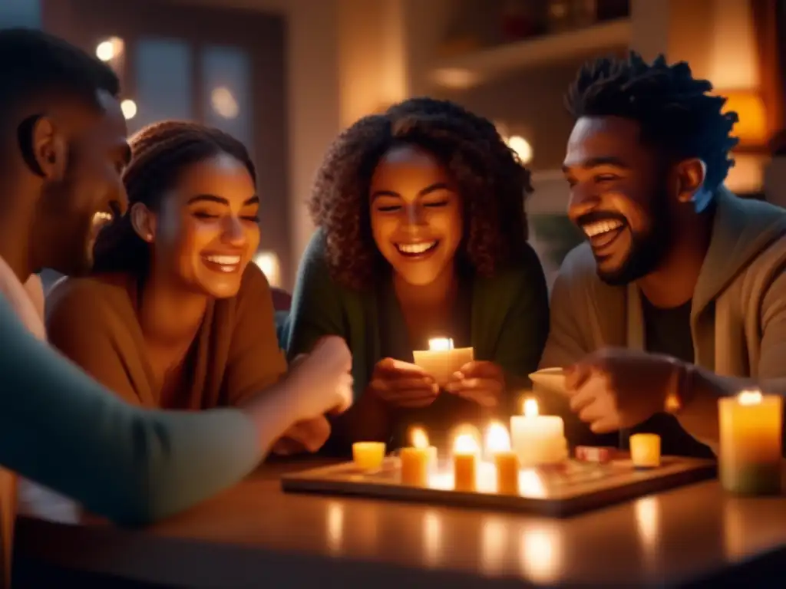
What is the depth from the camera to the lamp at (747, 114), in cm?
268.6
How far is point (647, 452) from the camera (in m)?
1.29
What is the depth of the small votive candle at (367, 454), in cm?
131.4
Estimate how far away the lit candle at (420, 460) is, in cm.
118.5
